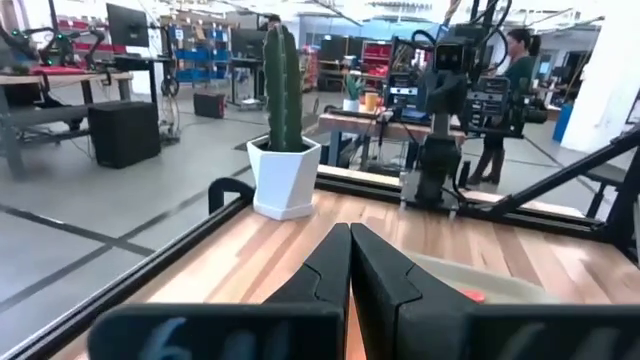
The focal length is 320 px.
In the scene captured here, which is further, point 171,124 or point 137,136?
point 171,124

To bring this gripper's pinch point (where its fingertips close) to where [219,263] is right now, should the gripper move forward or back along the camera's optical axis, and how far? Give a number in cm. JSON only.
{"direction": "forward", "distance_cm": 37.5}

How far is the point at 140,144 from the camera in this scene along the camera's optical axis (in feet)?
9.56

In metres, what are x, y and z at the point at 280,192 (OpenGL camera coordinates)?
(-0.078, -0.017, -0.605)

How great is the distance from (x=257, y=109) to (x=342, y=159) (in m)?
3.62

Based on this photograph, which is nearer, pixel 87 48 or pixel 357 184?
pixel 357 184

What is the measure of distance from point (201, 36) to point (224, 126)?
4.664 feet

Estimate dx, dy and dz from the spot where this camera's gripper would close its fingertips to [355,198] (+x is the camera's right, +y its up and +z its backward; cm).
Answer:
(6.6, -1.6, -63.9)

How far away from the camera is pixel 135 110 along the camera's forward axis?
2782 mm

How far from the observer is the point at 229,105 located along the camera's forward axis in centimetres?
520.4

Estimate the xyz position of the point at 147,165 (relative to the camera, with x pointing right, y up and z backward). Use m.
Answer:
(-1.594, 0.161, -2.936)

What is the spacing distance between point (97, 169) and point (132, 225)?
111.7 centimetres

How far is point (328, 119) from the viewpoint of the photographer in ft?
5.55

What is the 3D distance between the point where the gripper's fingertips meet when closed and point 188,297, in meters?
0.38

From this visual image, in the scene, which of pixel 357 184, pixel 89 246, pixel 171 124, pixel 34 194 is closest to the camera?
pixel 357 184

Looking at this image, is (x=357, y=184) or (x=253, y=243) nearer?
(x=253, y=243)

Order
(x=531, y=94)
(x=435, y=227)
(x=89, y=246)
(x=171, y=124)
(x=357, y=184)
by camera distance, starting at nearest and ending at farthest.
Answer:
(x=435, y=227) < (x=357, y=184) < (x=531, y=94) < (x=89, y=246) < (x=171, y=124)

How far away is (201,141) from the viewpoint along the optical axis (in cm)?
368.7

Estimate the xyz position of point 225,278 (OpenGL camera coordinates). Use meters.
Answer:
(-0.136, -0.134, -0.454)

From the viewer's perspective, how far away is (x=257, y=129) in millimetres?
4340

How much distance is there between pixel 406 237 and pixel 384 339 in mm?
560

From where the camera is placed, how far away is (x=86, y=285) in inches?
59.16

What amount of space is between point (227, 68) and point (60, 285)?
13.338ft

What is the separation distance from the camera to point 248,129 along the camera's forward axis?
4305mm

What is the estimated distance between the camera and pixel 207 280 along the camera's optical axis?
0.45 metres

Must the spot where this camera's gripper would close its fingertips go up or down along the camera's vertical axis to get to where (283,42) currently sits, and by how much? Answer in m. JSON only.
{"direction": "up", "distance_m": 0.253}

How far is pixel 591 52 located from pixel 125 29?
5151 mm
